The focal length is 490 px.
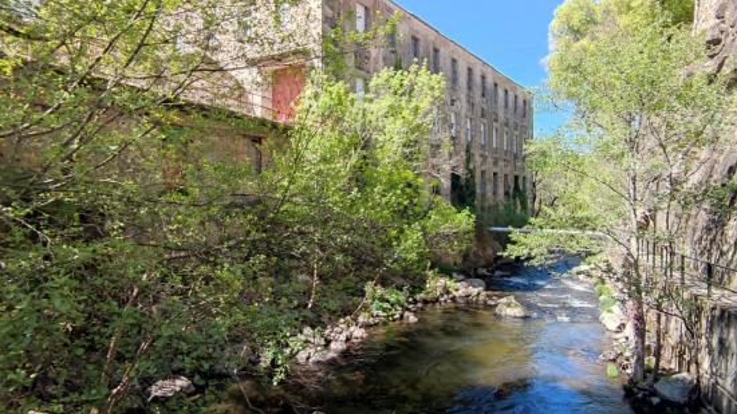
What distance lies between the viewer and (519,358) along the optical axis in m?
13.0

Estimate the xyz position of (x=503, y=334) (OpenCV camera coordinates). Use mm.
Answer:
(4133, 3911, 15376)

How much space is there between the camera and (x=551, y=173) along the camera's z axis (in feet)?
37.7

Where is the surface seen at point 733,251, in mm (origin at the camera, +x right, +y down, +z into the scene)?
(7771, 938, 10766)

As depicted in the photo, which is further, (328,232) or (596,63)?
(596,63)

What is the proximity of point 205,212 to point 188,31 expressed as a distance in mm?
1601

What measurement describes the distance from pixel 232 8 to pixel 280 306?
9.28 feet

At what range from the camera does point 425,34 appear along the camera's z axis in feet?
87.8

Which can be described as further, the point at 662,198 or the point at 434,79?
the point at 434,79

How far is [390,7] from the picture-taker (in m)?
23.4

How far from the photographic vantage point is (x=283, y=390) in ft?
33.2

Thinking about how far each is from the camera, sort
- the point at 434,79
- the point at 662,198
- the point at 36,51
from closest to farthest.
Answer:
the point at 36,51 → the point at 662,198 → the point at 434,79

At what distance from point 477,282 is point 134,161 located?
2088 centimetres

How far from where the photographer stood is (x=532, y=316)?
17772 millimetres

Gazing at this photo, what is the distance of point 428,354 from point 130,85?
10.9 m

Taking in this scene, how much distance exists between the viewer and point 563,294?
2219 centimetres

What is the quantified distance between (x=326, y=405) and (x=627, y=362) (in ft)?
23.6

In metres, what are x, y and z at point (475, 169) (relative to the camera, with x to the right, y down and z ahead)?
(7.05, -2.50, 32.91)

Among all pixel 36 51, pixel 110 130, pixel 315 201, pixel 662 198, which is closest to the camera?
pixel 36 51

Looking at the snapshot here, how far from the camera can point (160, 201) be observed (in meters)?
4.03

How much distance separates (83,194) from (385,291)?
22.8 feet

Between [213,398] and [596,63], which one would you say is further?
[596,63]

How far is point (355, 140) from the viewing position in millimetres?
12569
